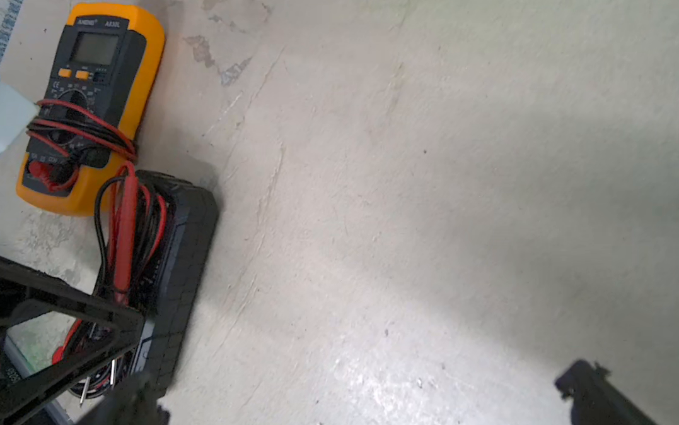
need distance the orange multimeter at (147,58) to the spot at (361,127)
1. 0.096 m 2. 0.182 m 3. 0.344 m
2. 0.182 m
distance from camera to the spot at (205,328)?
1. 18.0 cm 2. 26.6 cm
2. 26.6 cm
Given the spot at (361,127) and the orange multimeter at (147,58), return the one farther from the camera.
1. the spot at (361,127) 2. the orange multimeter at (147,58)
2. the orange multimeter at (147,58)
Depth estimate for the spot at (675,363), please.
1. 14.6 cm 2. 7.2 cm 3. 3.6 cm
1. 14.6 cm
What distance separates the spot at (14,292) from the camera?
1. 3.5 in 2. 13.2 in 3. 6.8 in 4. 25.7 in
3. 6.8 in
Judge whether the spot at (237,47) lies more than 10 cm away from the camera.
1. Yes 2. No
1. Yes
